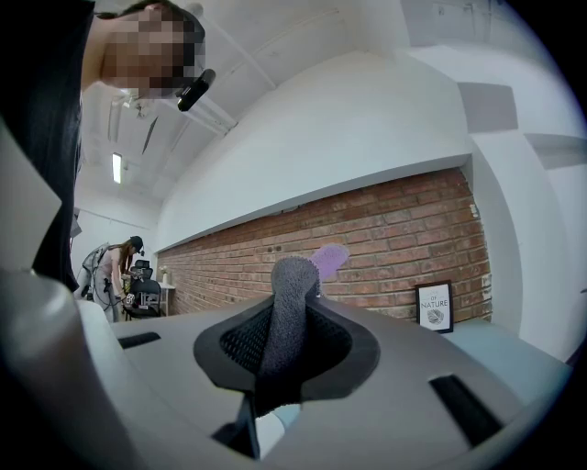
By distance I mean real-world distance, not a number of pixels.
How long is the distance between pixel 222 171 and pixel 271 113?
2.477 feet

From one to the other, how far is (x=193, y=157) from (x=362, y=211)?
10.012 ft

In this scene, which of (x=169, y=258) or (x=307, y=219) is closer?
(x=307, y=219)

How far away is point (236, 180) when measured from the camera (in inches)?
42.39

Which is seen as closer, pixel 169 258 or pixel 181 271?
pixel 181 271

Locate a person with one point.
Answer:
[118, 265]

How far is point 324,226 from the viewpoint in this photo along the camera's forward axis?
72.6 cm

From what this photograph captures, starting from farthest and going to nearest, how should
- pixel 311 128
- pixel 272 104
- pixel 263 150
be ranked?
pixel 272 104
pixel 263 150
pixel 311 128

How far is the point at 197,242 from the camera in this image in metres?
1.548

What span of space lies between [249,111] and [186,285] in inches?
95.23

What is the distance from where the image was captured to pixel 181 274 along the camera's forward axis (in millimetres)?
1729

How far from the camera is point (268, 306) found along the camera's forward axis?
90mm

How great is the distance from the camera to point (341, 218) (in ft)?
2.239

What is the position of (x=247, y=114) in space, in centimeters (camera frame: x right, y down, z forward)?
(-53.3, -146.6, 141.9)

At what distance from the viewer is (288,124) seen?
35.29 inches

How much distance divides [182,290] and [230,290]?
4.238 feet

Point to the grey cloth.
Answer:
(291, 275)

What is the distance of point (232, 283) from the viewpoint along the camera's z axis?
40.45 inches

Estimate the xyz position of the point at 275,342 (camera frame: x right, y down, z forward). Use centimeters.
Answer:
(-1.0, 8.0, 8.1)
